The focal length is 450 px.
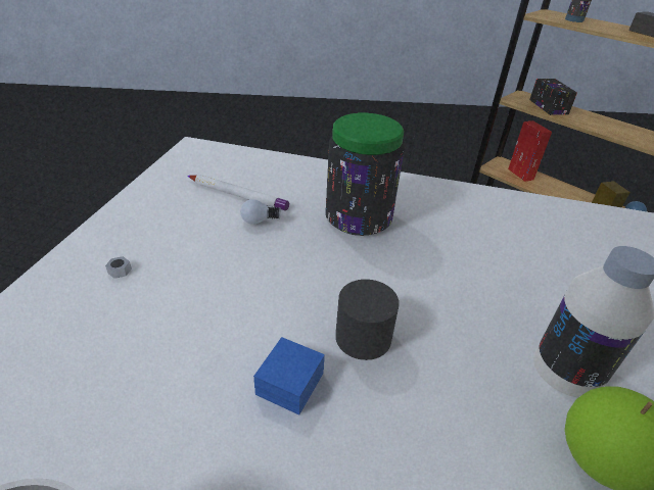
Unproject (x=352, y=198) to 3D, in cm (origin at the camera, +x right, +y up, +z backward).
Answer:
(2.7, 4.9, -48.2)

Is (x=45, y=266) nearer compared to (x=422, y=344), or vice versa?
(x=422, y=344)

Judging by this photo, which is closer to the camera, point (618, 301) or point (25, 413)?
point (618, 301)

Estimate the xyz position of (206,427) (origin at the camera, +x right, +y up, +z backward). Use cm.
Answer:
(-8.7, -13.2, -32.9)

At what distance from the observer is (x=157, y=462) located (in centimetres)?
30.8

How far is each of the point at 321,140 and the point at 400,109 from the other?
640 millimetres

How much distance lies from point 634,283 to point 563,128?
2.619 meters

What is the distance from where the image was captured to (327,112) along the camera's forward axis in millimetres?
2583

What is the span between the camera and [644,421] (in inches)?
11.07

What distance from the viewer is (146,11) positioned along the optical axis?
2.468m

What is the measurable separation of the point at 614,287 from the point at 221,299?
12.61 inches

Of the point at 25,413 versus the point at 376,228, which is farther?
the point at 376,228

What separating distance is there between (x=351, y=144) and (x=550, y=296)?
0.250 metres

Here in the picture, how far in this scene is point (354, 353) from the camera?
380 millimetres

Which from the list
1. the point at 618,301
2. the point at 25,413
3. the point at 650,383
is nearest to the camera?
the point at 618,301

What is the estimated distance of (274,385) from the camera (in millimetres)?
331

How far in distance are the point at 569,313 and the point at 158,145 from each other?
85.02 inches

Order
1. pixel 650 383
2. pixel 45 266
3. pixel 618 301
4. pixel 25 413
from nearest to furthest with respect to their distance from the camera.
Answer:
pixel 618 301 < pixel 25 413 < pixel 650 383 < pixel 45 266

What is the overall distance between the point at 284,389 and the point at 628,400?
22.8 centimetres

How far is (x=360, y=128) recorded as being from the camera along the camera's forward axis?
46.6 cm

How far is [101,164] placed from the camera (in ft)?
6.611

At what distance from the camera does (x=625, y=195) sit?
137.4cm

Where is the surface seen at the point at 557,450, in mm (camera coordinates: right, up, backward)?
(166, -148, -327)
